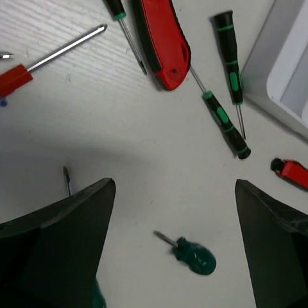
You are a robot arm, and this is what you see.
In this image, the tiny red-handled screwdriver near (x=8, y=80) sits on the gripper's left.
